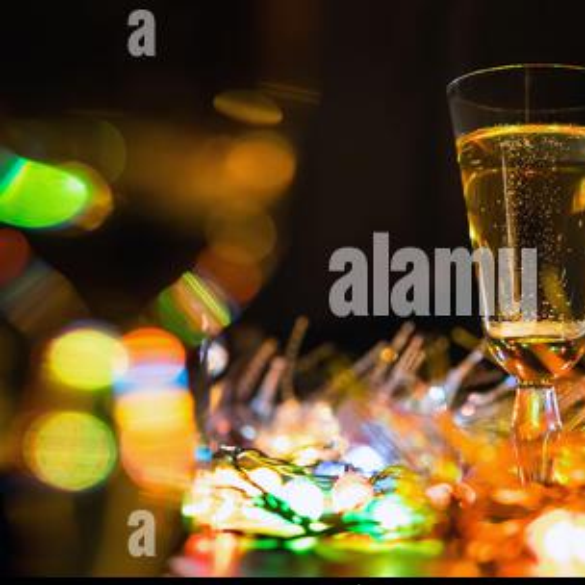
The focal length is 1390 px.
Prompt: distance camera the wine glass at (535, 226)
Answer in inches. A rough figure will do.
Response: Somewhere near 17 inches.

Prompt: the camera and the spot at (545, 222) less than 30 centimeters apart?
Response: no

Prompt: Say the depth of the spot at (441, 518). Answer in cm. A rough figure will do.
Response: Maybe 38 centimeters.

